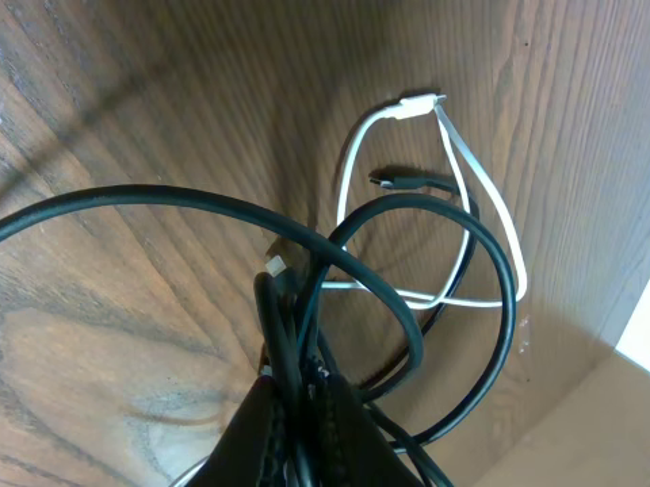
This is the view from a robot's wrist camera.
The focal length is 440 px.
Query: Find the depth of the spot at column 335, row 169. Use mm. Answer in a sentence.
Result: Seen from the camera, the spot at column 335, row 169 lies at a depth of 184mm.
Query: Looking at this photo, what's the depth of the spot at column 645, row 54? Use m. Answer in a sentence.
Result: The distance between the lens and the spot at column 645, row 54 is 0.291m.
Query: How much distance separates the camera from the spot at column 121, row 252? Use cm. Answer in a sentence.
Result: The distance from the camera to the spot at column 121, row 252 is 14.5cm.
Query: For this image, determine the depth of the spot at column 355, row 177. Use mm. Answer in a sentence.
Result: The z-distance from the camera to the spot at column 355, row 177 is 194mm.
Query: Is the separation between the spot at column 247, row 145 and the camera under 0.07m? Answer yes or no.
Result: no
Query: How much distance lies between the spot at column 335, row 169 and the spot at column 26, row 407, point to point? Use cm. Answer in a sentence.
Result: The 3D distance between the spot at column 335, row 169 and the spot at column 26, row 407 comes to 15.0cm.
